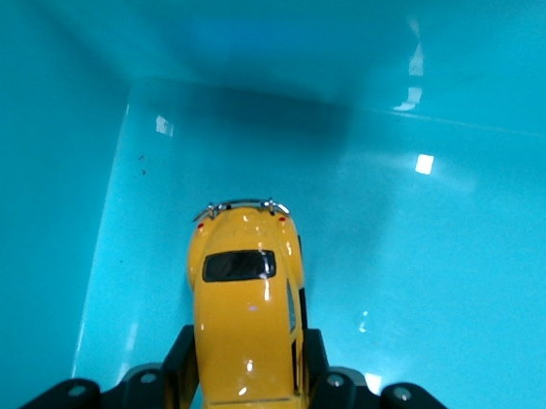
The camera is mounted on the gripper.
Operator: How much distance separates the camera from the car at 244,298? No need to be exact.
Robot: About 13 cm
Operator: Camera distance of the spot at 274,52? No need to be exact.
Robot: About 17 cm
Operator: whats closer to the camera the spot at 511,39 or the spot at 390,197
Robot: The spot at 511,39
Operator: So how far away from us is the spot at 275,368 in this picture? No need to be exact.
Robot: About 13 cm
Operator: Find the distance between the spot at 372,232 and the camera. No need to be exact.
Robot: About 19 cm
